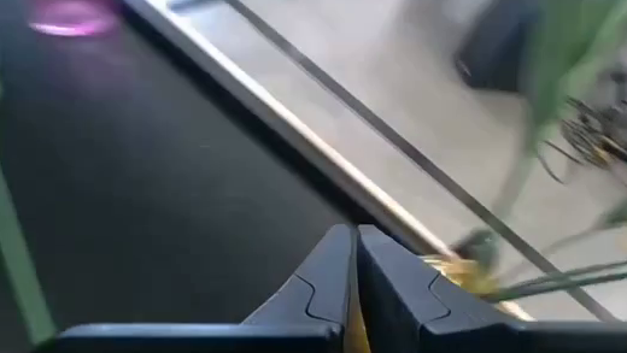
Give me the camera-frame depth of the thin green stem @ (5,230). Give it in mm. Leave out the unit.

260

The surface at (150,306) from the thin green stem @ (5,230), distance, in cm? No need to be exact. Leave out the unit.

11

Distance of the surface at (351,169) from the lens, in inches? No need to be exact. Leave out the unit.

15

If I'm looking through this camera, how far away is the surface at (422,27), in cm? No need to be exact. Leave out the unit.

229

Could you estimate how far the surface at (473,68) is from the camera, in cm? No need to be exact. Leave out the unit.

207

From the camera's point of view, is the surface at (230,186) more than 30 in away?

no

